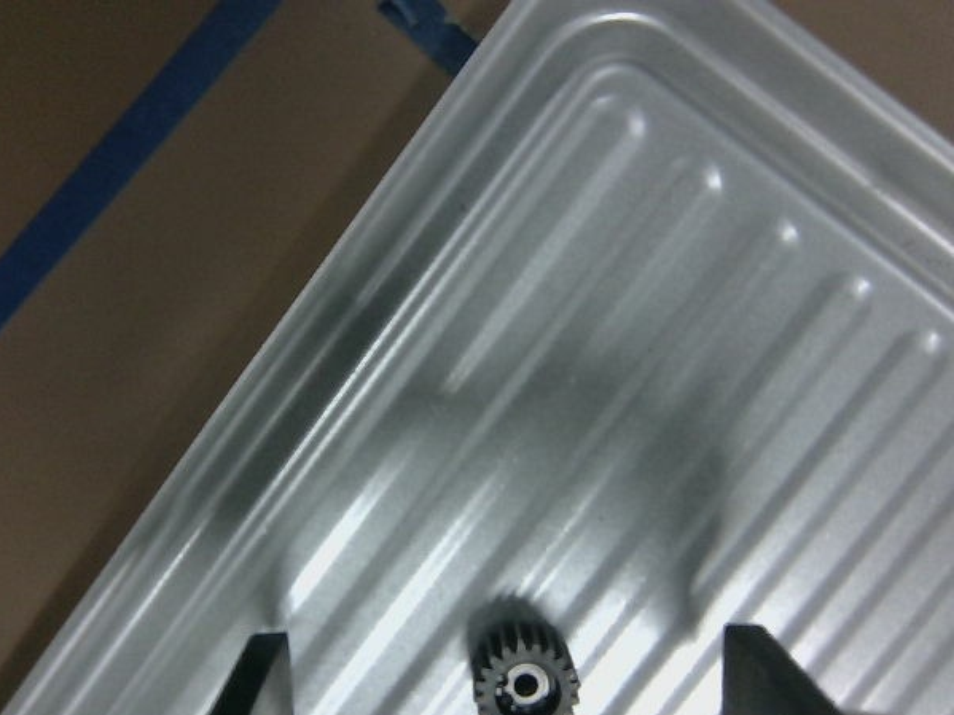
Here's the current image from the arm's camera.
Operator: Let me know the depth of the gear at (x=524, y=669). Tell me briefly.
Robot: It's 149 mm away.
Operator: How far must the arm move sideways so the gripper is aligned with the gear at (x=524, y=669)? Tell me briefly.
Robot: About 4 mm to the right.
